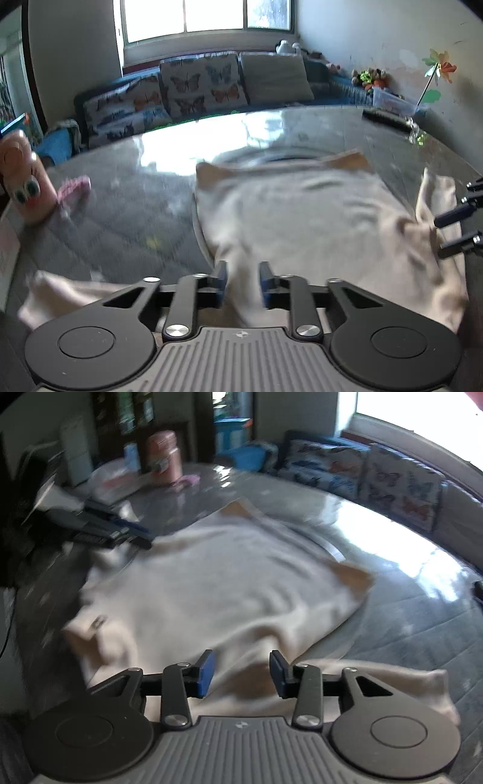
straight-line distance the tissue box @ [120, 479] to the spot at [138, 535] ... 36 centimetres
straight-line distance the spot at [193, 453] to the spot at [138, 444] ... 93 centimetres
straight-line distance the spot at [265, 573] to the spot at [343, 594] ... 11 centimetres
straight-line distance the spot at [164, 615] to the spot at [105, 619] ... 7 centimetres
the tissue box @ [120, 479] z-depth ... 46 centimetres
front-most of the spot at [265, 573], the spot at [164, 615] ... the spot at [164, 615]
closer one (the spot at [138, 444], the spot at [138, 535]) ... the spot at [138, 535]
